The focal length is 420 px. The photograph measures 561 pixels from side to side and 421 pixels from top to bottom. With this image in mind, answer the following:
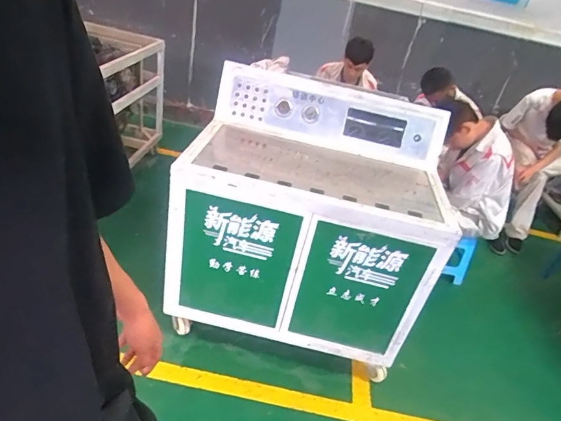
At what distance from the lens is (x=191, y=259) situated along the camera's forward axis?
166.3 centimetres

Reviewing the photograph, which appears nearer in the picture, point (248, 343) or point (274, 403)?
point (274, 403)

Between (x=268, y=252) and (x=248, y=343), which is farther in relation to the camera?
(x=248, y=343)

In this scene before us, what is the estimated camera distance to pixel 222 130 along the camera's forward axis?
185.9 cm

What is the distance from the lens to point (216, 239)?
1608mm

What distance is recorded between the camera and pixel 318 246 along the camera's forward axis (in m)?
1.570

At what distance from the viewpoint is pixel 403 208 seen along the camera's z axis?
5.049 ft

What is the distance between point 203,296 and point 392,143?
3.601ft

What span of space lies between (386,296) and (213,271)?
709 mm

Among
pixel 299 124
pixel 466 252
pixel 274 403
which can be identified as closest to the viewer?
pixel 274 403

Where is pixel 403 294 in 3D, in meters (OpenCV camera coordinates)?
(0.487, 0.333, 1.615)

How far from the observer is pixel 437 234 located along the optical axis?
4.715 ft

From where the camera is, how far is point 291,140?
1888 mm

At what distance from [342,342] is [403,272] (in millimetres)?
461

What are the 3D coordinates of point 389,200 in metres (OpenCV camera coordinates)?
(0.412, -0.035, 1.576)

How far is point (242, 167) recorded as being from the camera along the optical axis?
160.7 centimetres

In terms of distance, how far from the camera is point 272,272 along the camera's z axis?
1.656 m

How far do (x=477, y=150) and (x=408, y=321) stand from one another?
114.5 cm

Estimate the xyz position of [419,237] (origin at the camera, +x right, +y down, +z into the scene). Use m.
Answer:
(0.488, 0.097, 1.454)

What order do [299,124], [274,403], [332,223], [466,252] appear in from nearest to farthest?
[332,223] → [274,403] → [299,124] → [466,252]

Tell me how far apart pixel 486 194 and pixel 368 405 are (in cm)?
134.2

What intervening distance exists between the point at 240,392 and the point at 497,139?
181.8 cm

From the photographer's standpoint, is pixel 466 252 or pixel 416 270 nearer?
pixel 416 270
